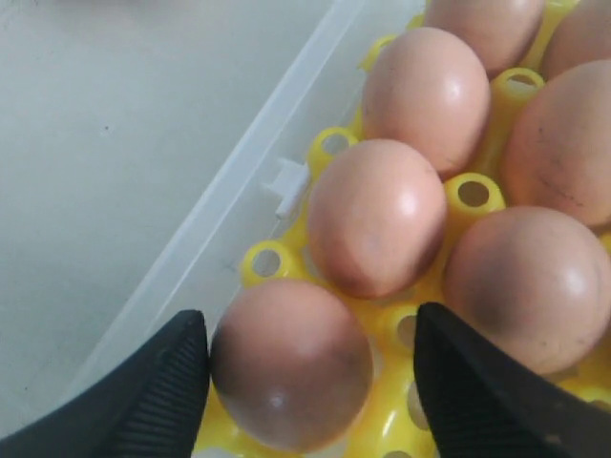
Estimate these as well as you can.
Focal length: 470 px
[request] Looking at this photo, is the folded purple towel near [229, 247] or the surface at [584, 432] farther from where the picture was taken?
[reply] I'd need a view that shows the folded purple towel, and this one doesn't.
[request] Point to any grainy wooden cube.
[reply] I can't tell, because I don't see any grainy wooden cube.
[request] the tray near [263, 262] further than 2.7 inches from cam
[reply] yes
[request] Find the depth of the egg near [291, 362].
[reply] The range from the camera to the egg near [291, 362] is 4.3 inches.
[request] So how far away from us is the surface at [484, 322] in this picture?
[reply] The surface at [484, 322] lies at roughly 4.8 inches from the camera.
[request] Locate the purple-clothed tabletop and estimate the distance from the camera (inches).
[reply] I can't find the purple-clothed tabletop in this picture.
